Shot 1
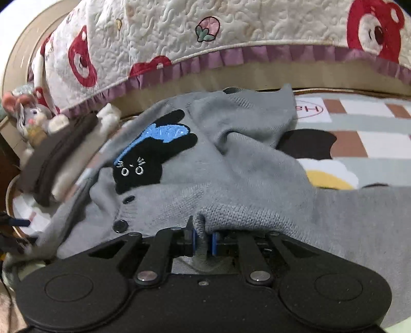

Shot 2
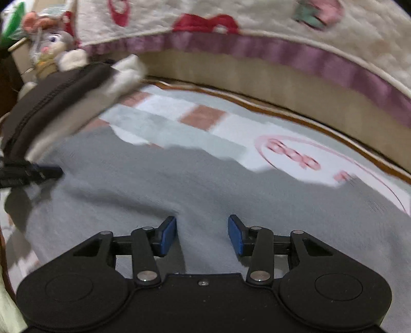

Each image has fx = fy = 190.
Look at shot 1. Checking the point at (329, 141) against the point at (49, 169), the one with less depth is the point at (329, 141).
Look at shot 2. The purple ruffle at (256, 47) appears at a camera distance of 10.1 inches.
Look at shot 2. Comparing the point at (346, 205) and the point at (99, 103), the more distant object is the point at (99, 103).
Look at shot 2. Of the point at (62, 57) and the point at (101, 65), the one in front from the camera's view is the point at (101, 65).
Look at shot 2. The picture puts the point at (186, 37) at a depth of 11.8 inches.
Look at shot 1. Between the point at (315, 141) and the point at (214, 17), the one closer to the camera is the point at (315, 141).
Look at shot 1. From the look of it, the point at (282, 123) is 12.4 inches from the camera.
